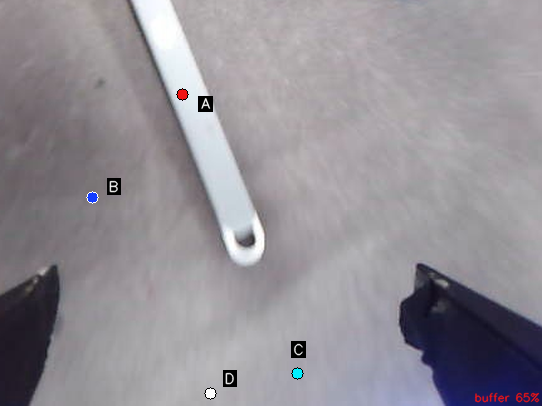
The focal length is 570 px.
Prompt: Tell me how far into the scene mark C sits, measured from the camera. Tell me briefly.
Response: Looks like 28.1 cm.

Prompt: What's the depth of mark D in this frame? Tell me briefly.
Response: Looks like 26.8 cm.

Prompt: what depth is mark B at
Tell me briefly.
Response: About 27.7 cm.

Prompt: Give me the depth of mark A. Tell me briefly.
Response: Approximately 28.9 cm.

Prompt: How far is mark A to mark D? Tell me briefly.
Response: Somewhere around 14.6 cm.

